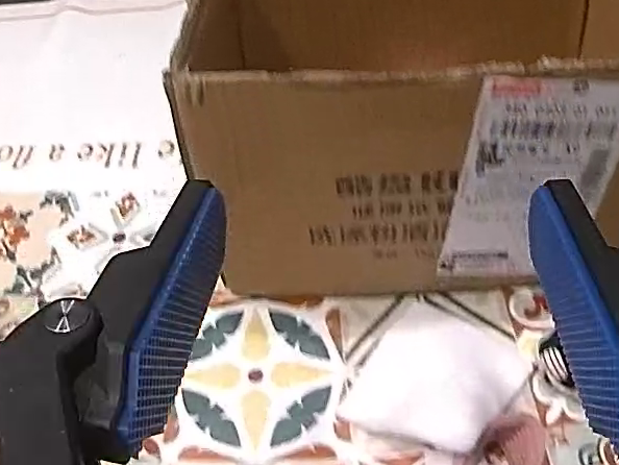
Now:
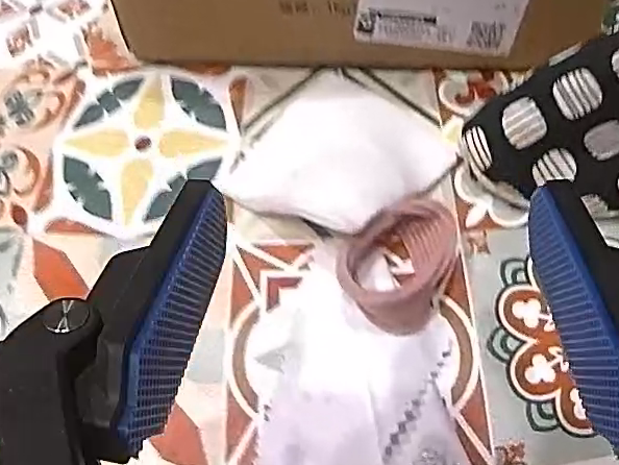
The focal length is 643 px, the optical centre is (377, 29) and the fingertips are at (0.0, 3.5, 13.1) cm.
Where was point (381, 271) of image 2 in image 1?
out of view
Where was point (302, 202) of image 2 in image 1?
[418, 428]
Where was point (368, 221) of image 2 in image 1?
[477, 441]
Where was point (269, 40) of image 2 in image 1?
[360, 279]
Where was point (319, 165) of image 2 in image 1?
[427, 394]
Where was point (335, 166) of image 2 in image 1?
[441, 395]
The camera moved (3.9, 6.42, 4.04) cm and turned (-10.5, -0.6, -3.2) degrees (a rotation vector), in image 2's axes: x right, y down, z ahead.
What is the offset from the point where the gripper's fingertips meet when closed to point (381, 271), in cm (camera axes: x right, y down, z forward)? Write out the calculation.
Match in image 1: out of view, so can't triangulate
Estimated depth ≈ 22.6 cm
Right of the camera ≈ 0.2 cm
Down from the camera ≈ 9.0 cm
From the fingertips = (right, down, depth) - fingertips = (0.2, 9.0, 22.6) - (0.0, 3.5, 13.1) = (0.2, 5.5, 9.5) cm
Between the fingers? no
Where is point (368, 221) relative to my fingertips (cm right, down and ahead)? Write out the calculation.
Match in image 1: (477, 441)
Lens distortion: too large to triangulate
Estimated depth ≈ 21.5 cm
Right of the camera ≈ -0.3 cm
Down from the camera ≈ 6.6 cm
From the fingertips = (right, down, depth) - fingertips = (-0.3, 6.6, 21.5) - (0.0, 3.5, 13.1) = (-0.3, 3.1, 8.4) cm
Between the fingers? no
